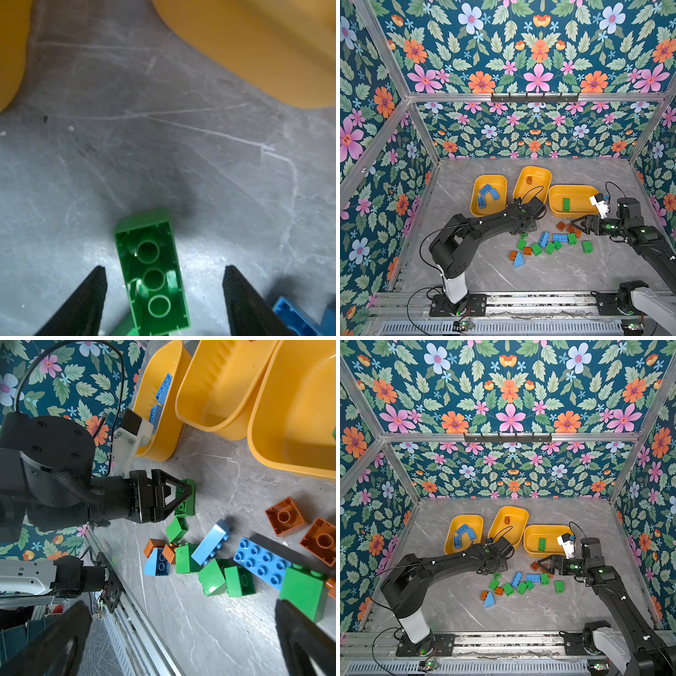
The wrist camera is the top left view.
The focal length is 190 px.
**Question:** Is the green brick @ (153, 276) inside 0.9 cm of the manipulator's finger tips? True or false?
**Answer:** False.

